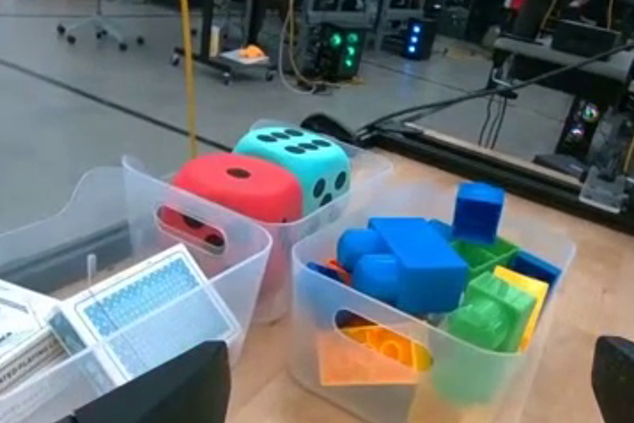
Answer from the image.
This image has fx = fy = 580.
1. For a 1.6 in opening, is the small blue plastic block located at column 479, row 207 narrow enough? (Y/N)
Y
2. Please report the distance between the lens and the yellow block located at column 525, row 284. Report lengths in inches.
13.3
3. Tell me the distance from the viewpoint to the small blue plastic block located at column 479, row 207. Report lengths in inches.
14.5
